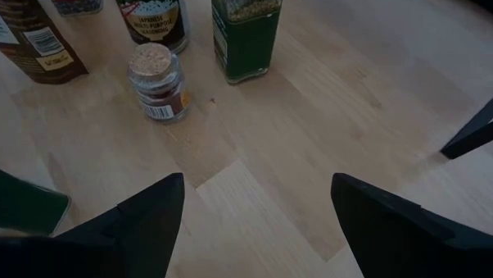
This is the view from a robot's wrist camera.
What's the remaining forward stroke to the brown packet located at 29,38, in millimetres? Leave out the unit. 123
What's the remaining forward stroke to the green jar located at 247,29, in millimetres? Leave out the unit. 118
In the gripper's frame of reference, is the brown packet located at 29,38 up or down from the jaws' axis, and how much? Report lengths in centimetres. up: 5.6
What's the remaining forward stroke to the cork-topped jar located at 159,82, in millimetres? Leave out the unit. 97
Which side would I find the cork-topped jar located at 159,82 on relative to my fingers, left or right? left
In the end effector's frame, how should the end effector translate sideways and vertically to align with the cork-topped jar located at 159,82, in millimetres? left: 65 and up: 26
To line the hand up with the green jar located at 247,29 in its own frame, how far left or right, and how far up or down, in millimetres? left: 1 and up: 61
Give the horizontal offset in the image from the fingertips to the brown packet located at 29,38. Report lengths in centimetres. left: 17.0
